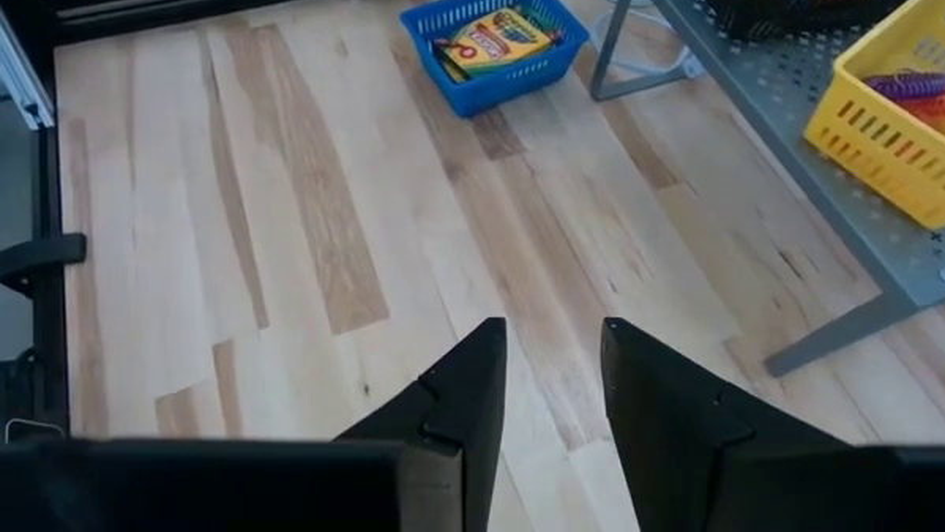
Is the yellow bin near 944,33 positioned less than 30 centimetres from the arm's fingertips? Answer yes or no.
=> no
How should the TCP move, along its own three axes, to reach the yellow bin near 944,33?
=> right by 28.0 centimetres; up by 7.3 centimetres; forward by 27.2 centimetres
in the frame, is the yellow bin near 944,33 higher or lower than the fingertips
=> higher
